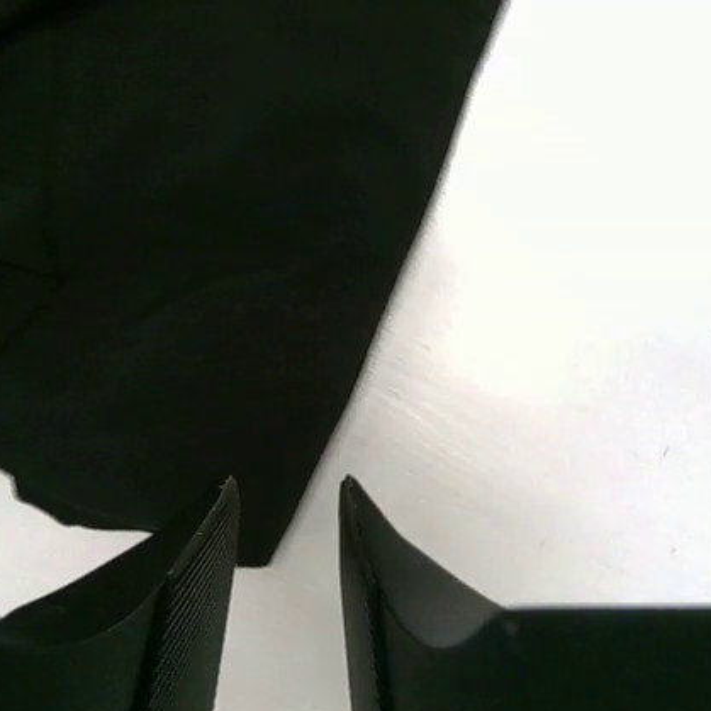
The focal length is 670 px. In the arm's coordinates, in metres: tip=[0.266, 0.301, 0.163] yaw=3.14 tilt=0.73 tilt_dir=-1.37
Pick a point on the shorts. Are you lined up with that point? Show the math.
Shorts: at (111, 221)
Going straight down, the gripper lands at: (358, 398)
Gap right in the picture ≈ -0.099 m
Gap up in the picture ≈ 0.073 m
Picture right, in the arm's axes = (cos(yaw), sin(yaw)) = (cos(3.14), sin(3.14)) = (-1.000, 0.002)
Picture up, in the arm's axes = (-sin(yaw), cos(yaw)) = (-0.002, -1.000)
Move = gap right * picture right + gap up * picture up = -0.099 * (-1.000, 0.002) + 0.073 * (-0.002, -1.000) = (0.099, -0.073) m
New position = tip + move = (0.266, 0.301) + (0.099, -0.073) = (0.365, 0.228) m
Length of the move = sqrt(0.099^2 + (-0.073)^2) = 0.123 m
Lined up (within 0.02 m)? 0.123 >= 0.02, so no
